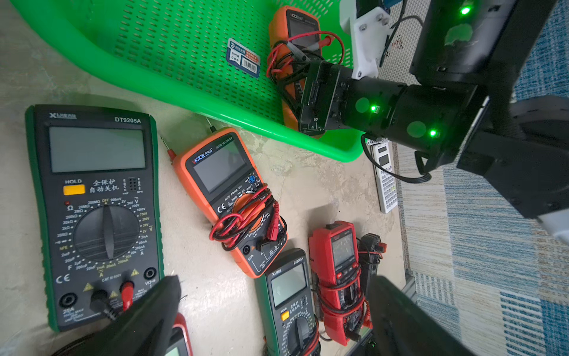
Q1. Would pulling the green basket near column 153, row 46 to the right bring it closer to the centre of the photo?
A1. yes

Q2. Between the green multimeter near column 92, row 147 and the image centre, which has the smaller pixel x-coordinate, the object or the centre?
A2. the object

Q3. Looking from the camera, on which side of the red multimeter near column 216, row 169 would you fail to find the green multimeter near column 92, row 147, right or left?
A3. right

